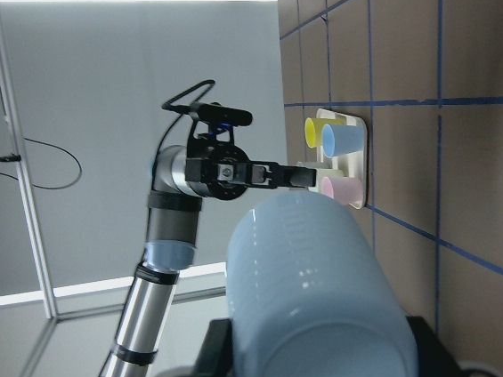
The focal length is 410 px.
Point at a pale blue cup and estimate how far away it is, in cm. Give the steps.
Pixel: (341, 140)
Endpoints: (322, 140), (363, 140)
Span in pixels = 363 - 322 = 41 px
Actual span ≈ 9.8 cm
Depth = focal length × actual span / span in pixels = 410 × 9.8 / 41 = 98.0 cm
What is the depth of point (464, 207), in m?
0.652
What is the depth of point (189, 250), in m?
0.648
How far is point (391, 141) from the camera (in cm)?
84.5
